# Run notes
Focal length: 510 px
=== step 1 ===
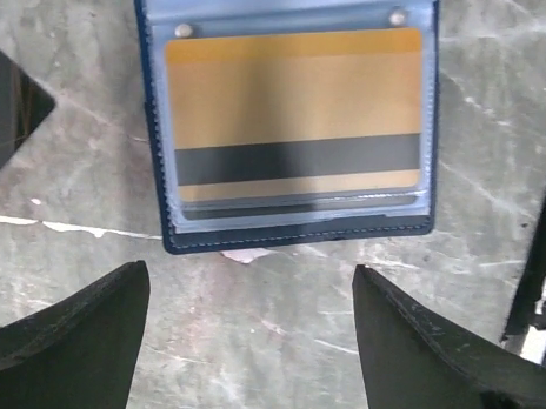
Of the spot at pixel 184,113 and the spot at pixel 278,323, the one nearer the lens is the spot at pixel 184,113.
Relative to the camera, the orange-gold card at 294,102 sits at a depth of 0.172 metres.
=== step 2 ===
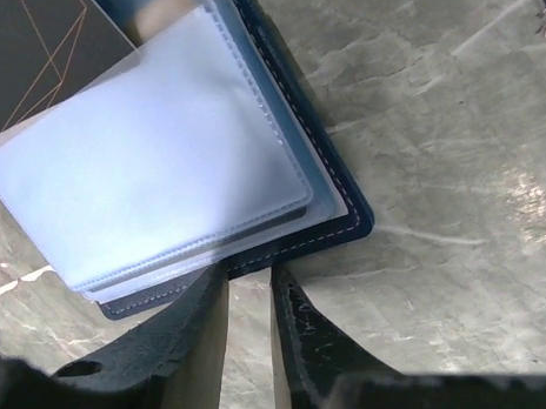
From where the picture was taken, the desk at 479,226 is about 0.123 metres away.
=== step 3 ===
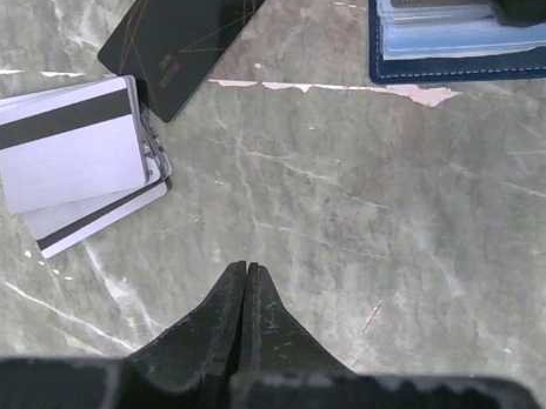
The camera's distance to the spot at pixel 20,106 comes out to 0.265 metres.
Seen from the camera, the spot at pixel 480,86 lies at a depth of 0.216 metres.
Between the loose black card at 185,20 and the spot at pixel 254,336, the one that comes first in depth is the spot at pixel 254,336.
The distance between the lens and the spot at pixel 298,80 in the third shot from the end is 0.171 metres.
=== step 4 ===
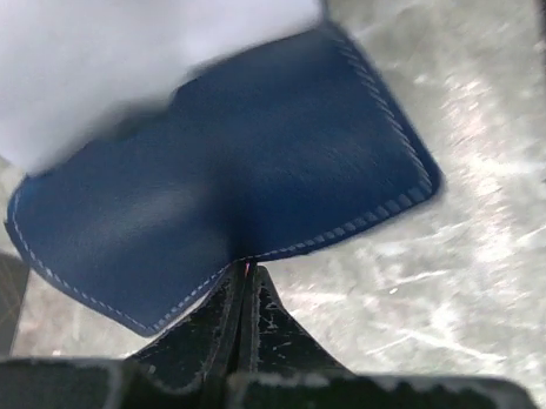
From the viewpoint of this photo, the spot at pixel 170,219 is 0.148 metres away.
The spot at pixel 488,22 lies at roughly 0.159 metres from the camera.
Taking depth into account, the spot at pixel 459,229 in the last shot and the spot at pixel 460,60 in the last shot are 0.057 metres apart.
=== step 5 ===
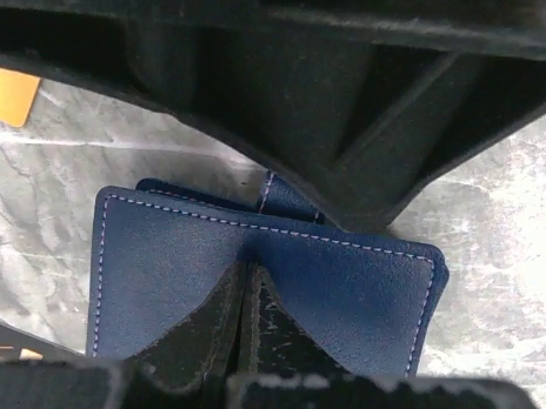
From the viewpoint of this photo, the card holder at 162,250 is 0.154 metres away.
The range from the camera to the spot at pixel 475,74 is 0.091 metres.
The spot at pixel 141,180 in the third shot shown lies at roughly 0.249 metres from the camera.
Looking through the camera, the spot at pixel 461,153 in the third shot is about 0.220 metres away.
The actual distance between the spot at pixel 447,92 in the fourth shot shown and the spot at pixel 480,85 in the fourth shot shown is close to 0.011 metres.
